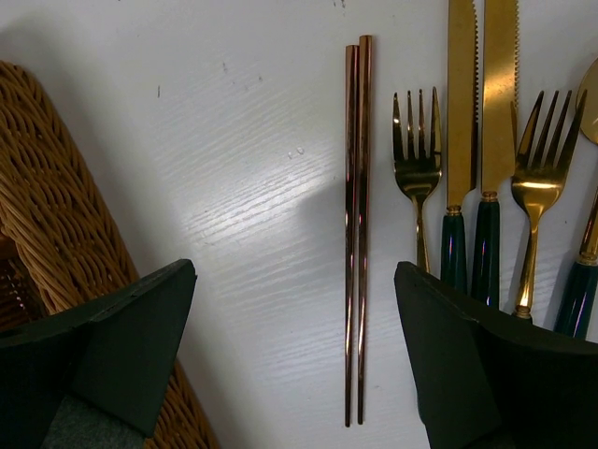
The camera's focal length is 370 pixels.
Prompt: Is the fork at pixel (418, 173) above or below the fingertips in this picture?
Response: above

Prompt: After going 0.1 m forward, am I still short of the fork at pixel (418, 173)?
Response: no

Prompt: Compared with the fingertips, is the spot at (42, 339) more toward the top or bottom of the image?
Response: bottom

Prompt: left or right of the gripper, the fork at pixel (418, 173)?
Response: right

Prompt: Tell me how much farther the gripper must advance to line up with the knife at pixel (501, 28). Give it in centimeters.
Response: 9.8

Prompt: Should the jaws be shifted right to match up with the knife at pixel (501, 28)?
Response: yes

